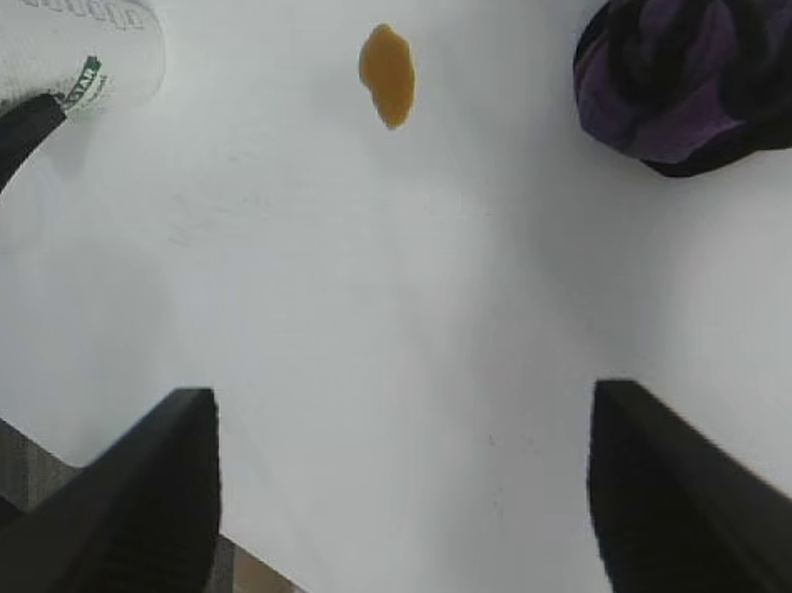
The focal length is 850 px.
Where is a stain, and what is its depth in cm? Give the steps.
Position in the image: (386, 74)
Edge pixels: (386, 24), (386, 127)
Size in pixels = 127 - 24 = 103 px
Actual size ≈ 4.5 cm
Distance from the camera = focal length · actual size / size in pixels = 850 · 4.5 / 103 = 37.1 cm
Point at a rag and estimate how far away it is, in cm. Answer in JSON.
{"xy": [734, 65], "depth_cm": 25.2}
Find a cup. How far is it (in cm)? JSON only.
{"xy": [17, 37], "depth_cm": 36.3}
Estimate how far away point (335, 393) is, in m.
0.406
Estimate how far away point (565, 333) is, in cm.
33.7
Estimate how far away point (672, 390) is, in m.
0.314
